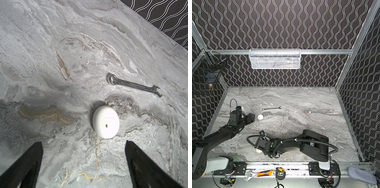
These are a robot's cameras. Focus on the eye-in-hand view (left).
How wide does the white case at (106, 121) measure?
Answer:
Roughly 1.9 inches
